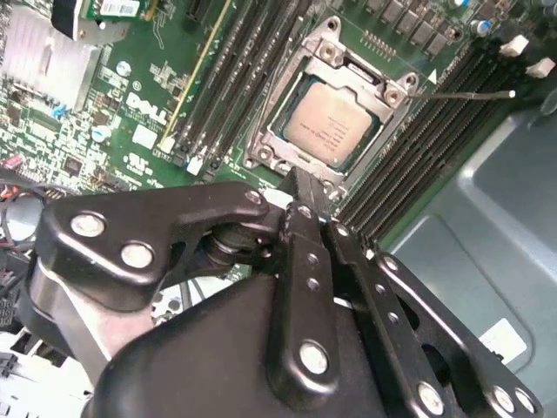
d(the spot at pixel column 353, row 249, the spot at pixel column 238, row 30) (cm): 14.4
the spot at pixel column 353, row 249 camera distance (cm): 11.7
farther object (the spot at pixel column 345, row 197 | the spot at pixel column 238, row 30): spot at pixel column 345, row 197
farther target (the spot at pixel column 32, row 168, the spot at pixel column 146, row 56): spot at pixel column 32, row 168
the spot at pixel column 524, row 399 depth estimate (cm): 8.3
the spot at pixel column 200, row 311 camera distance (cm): 6.9
